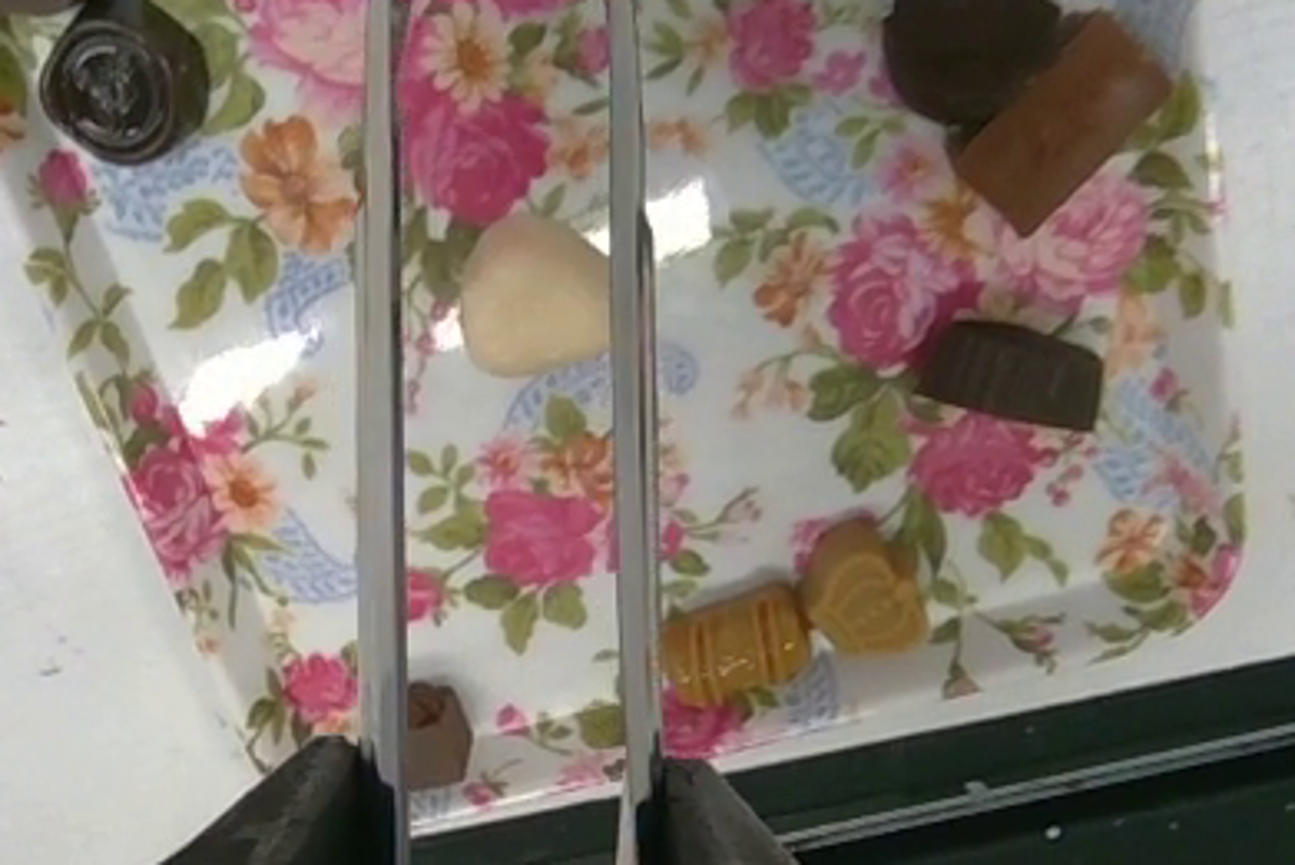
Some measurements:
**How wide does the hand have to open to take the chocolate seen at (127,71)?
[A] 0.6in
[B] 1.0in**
B

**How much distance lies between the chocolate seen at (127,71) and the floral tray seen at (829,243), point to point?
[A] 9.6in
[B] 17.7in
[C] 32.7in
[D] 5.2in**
D

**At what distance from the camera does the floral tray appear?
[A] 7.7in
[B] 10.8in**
B

